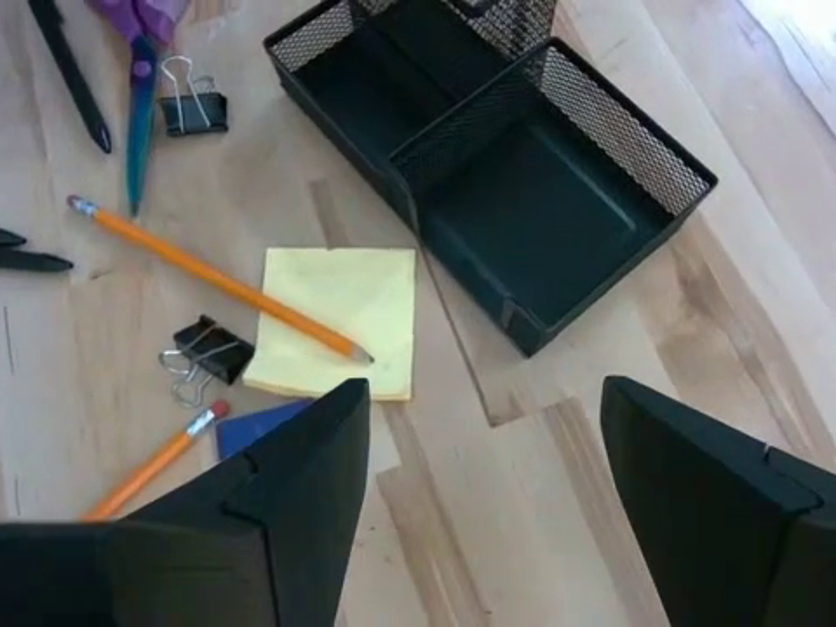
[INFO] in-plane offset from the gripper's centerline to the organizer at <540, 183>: right 4.0 centimetres, up 1.3 centimetres
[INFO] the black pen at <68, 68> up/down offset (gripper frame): up 7.2 centimetres
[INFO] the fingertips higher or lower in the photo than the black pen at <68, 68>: lower
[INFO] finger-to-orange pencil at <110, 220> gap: 26.8 centimetres
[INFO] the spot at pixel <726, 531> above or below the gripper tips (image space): below
